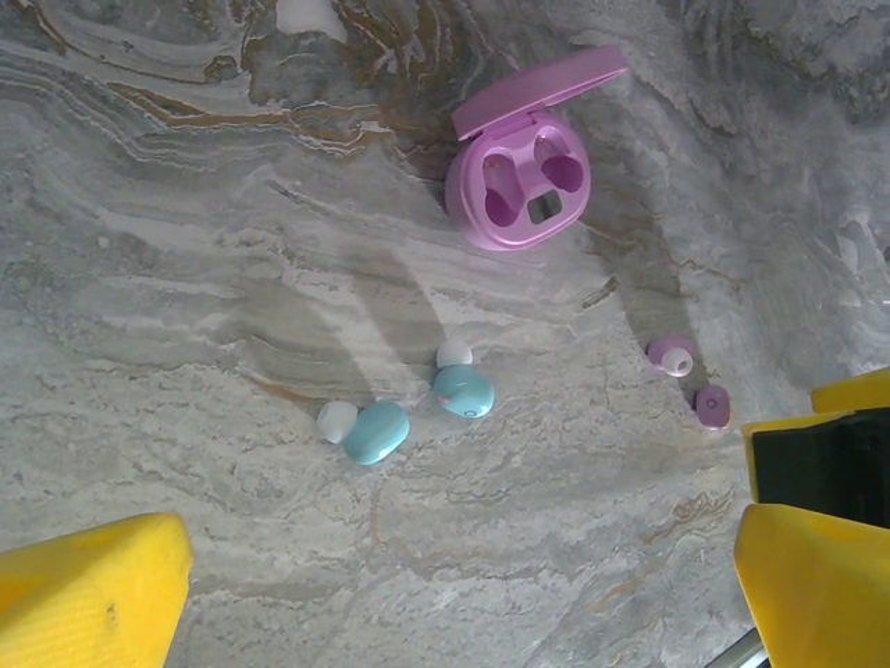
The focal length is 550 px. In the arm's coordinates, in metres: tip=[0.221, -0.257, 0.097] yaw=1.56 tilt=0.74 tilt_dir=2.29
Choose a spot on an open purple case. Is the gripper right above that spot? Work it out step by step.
Open purple case: at (520, 181)
Spot straight below the gripper: (303, 457)
Error right in the picture ≈ 0.068 m
Error up in the picture ≈ 0.089 m
Picture right, in the arm's axes = (cos(yaw), sin(yaw)) = (cos(1.56), sin(1.56)) = (0.011, 1.000)
Picture up, in the arm's axes = (-sin(yaw), cos(yaw)) = (-1.000, 0.011)
Move = error right × picture right + error up × picture up = 0.068 × (0.011, 1.000) + 0.089 × (-1.000, 0.011) = (-0.088, 0.069) m
Goal = tip + move = (0.221, -0.257) + (-0.088, 0.069) = (0.133, -0.188) m
Length of the move = √((-0.088)² + 0.069²) = 0.112 m
Lined up (within 0.02 m)? 0.112 ≥ 0.02, so no
